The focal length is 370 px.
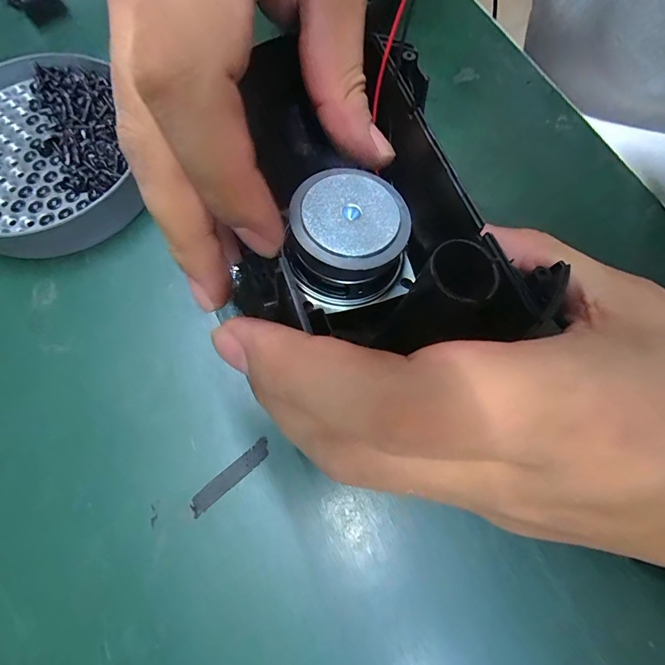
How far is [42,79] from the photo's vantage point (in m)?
0.20

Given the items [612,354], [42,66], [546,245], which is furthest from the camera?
[42,66]

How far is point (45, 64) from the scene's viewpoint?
0.665 feet

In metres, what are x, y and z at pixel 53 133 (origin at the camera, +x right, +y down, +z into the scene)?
(-0.145, -0.103, 0.193)

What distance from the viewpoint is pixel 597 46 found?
0.21m

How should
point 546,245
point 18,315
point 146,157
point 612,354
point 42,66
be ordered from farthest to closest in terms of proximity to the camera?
point 42,66
point 18,315
point 546,245
point 146,157
point 612,354

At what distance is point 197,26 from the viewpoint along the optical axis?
76 mm

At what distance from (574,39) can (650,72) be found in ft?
0.17

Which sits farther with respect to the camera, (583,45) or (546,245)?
(583,45)

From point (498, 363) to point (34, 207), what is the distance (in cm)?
21.9

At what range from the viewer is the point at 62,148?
0.19m

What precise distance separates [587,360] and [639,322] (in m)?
0.04

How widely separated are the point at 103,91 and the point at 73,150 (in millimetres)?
40

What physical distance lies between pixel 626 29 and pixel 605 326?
198 millimetres

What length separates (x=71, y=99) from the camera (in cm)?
19.6

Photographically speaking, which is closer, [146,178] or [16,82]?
[146,178]

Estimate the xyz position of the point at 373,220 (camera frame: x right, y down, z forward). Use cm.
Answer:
(1.5, -4.0, 13.3)

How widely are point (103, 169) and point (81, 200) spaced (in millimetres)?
19

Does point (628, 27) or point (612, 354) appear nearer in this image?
point (612, 354)

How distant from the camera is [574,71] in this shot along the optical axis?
8.96 inches

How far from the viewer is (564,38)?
0.23 meters

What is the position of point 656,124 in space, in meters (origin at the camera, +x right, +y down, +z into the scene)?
(0.173, -0.111, 0.199)

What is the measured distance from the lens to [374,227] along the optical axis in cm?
13.2
